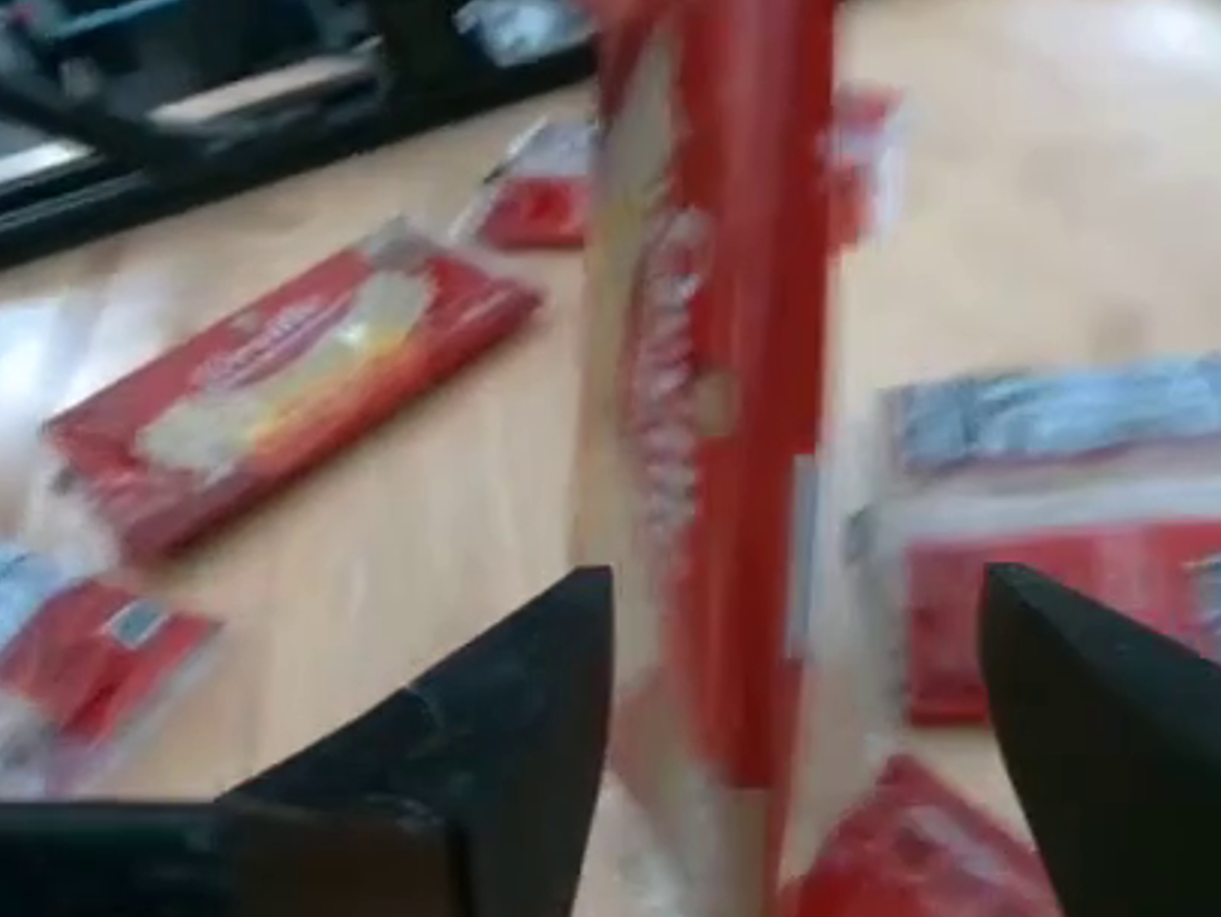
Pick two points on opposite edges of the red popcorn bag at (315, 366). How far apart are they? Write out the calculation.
True span: about 15.0 cm
Opposite edges: (86, 501), (491, 264)
Span in the image = sqrt((491 - 86)^2 + (501 - 264)^2) = 469 px
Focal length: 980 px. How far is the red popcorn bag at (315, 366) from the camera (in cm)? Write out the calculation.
Depth = focal length * true span / span in the image = 980 * 15.0 / 469 = 31.3 cm
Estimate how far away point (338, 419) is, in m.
0.305
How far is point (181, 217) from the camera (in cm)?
47.2
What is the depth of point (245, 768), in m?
0.226
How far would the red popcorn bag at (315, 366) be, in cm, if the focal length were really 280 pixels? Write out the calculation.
Depth = focal length * true span / span in the image = 280 * 15.0 / 469 = 9.0 cm
